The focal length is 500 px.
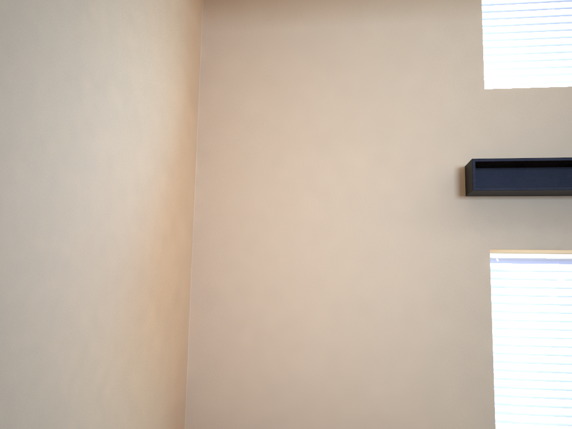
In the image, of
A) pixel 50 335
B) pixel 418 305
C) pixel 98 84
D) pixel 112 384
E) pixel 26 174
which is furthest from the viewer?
pixel 418 305

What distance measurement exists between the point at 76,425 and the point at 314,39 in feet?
9.81

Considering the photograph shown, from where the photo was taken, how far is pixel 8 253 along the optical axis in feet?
5.44

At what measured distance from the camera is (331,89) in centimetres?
366

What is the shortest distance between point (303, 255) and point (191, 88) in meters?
1.46

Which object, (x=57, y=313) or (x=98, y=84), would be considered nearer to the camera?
(x=57, y=313)

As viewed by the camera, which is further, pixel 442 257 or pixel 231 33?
pixel 231 33

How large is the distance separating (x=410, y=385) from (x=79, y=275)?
89.6 inches

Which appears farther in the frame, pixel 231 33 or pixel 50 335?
pixel 231 33

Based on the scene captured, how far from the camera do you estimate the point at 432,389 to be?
331cm

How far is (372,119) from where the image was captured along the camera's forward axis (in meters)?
3.59

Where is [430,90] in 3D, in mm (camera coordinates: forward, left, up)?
(3565, -1044, 989)

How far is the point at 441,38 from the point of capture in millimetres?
3604

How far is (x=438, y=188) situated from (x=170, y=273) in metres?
1.92

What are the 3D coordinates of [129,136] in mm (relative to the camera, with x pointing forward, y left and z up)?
(2576, 815, 476)

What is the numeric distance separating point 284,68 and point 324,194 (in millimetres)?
1006

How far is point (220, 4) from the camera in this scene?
3853 millimetres

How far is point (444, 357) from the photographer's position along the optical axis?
131 inches

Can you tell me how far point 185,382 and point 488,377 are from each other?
206 cm

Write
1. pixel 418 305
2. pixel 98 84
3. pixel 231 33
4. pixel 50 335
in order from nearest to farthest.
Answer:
pixel 50 335 < pixel 98 84 < pixel 418 305 < pixel 231 33

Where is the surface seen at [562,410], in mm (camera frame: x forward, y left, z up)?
(3528, -1968, -1306)

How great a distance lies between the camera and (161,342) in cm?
303

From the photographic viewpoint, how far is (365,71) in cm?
364
